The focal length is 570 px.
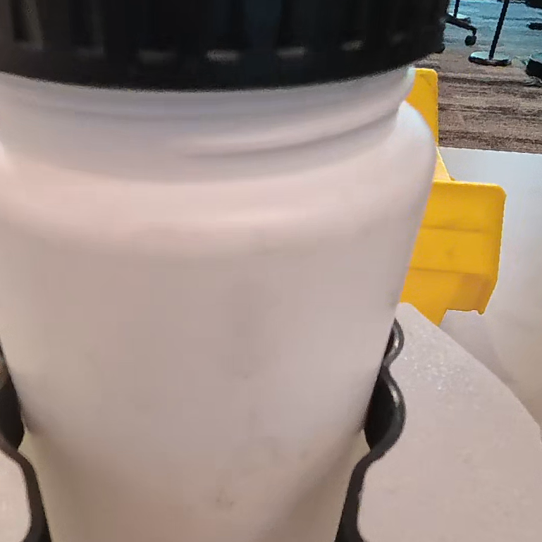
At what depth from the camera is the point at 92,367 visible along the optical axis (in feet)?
0.237

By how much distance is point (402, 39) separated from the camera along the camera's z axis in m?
0.065

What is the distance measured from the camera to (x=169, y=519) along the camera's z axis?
0.087 meters

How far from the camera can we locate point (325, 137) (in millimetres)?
65

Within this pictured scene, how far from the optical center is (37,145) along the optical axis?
0.205 feet

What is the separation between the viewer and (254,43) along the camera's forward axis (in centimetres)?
5.6

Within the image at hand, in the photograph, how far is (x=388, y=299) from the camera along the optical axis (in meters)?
0.085

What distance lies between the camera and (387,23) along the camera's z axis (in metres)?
0.062

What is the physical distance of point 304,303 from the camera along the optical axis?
7.1 cm
